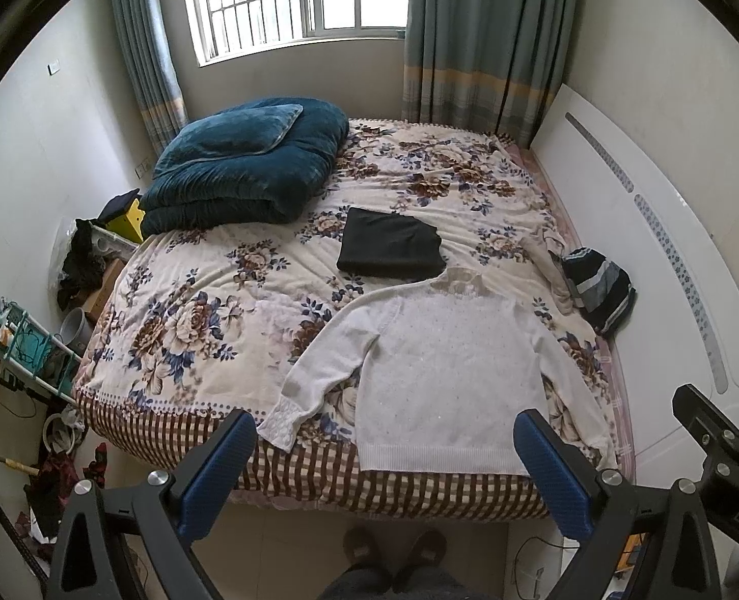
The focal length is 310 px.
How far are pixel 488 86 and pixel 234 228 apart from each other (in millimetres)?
1499

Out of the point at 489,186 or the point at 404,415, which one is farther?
the point at 489,186

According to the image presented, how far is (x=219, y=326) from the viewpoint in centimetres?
80.8

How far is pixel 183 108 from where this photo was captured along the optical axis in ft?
5.12

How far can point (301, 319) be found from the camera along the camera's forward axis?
82.8 centimetres

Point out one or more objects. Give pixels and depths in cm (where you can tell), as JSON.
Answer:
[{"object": "white headboard", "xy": [687, 280]}, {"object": "folded teal quilt", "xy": [244, 172], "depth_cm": 93.1}, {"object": "bed", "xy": [177, 331], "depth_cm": 79.9}, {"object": "white sweater", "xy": [433, 372], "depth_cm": 73.9}, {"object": "folded black garment", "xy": [389, 244], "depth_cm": 92.0}]

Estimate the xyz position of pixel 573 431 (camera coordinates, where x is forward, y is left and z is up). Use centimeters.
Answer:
(62.8, -52.9, -33.5)

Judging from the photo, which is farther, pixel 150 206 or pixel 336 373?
pixel 150 206

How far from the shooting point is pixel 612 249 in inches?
33.41

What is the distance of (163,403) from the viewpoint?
2.224ft

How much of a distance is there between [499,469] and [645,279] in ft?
2.40

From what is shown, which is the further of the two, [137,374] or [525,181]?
[525,181]

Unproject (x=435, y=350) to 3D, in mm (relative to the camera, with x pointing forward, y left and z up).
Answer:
(776, -167, -129)

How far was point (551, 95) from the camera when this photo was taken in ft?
4.07

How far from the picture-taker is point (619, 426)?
2.083ft

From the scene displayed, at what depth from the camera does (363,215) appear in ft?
3.27

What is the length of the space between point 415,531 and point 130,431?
3.341 feet

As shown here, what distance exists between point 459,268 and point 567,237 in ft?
1.85
